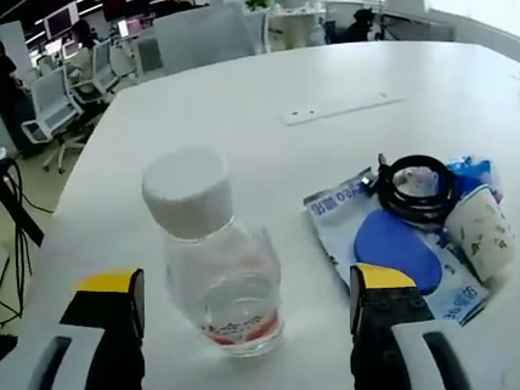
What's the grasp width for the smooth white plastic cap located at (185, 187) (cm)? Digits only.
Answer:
2.7
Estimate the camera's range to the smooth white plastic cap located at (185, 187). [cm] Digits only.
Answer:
7.7
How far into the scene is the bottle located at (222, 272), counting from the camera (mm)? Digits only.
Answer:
93
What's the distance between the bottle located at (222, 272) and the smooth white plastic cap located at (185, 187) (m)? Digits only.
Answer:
0.040
